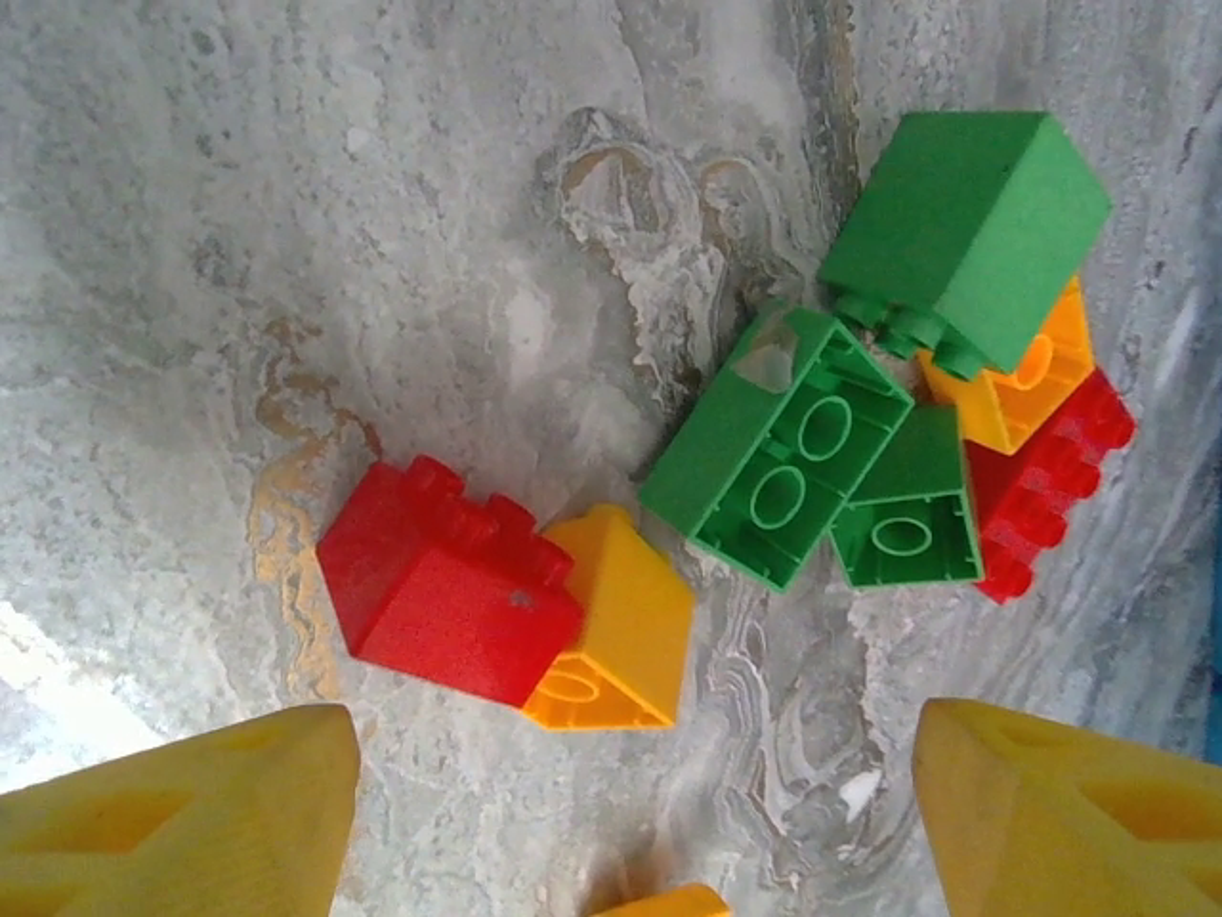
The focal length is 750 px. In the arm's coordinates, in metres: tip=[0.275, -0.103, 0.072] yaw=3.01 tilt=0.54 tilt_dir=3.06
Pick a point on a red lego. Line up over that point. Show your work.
Red lego: at (443, 583)
Going straight down, the gripper lands at: (536, 624)
Error right in the picture ≈ -0.014 m
Error up in the picture ≈ 0.011 m
Picture right, in the arm's axes = (cos(yaw), sin(yaw)) = (cos(3.01), sin(3.01)) = (-0.991, 0.131)
Picture up, in the arm's axes = (-sin(yaw), cos(yaw)) = (-0.131, -0.991)
Move = error right × picture right + error up × picture up = -0.014 × (-0.991, 0.131) + 0.011 × (-0.131, -0.991) = (0.012, -0.013) m
Goal = tip + move = (0.275, -0.103) + (0.012, -0.013) = (0.287, -0.116) m
Distance to move = √(0.012² + (-0.013)²) = 0.018 m
Lined up to begin with (within 0.02 m)? 0.018 < 0.02, so yes
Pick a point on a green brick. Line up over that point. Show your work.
Green brick: at (982, 209)
Going straight down, the gripper lands at: (536, 624)
Error right in the picture ≈ 0.090 m
Error up in the picture ≈ 0.055 m
Picture right, in the arm's axes = (cos(yaw), sin(yaw)) = (cos(3.01), sin(3.01)) = (-0.991, 0.131)
Picture up, in the arm's axes = (-sin(yaw), cos(yaw)) = (-0.131, -0.991)
Move = error right × picture right + error up × picture up = 0.090 × (-0.991, 0.131) + 0.055 × (-0.131, -0.991) = (-0.096, -0.043) m
Goal = tip + move = (0.275, -0.103) + (-0.096, -0.043) = (0.179, -0.146) m
Distance to move = √((-0.096)² + (-0.043)²) = 0.105 m
Lined up to begin with (within 0.02 m)? 0.105 ≥ 0.02, so no
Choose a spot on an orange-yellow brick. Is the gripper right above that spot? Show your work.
Orange-yellow brick: at (1003, 409)
Going straight down, the gripper lands at: (536, 624)
Error right in the picture ≈ 0.126 m
Error up in the picture ≈ 0.008 m
Picture right, in the arm's axes = (cos(yaw), sin(yaw)) = (cos(3.01), sin(3.01)) = (-0.991, 0.131)
Picture up, in the arm's axes = (-sin(yaw), cos(yaw)) = (-0.131, -0.991)
Move = error right × picture right + error up × picture up = 0.126 × (-0.991, 0.131) + 0.008 × (-0.131, -0.991) = (-0.126, 0.009) m
Goal = tip + move = (0.275, -0.103) + (-0.126, 0.009) = (0.149, -0.094) m
Distance to move = √((-0.126)² + 0.009²) = 0.126 m
Lined up (within 0.02 m)? 0.126 ≥ 0.02, so no
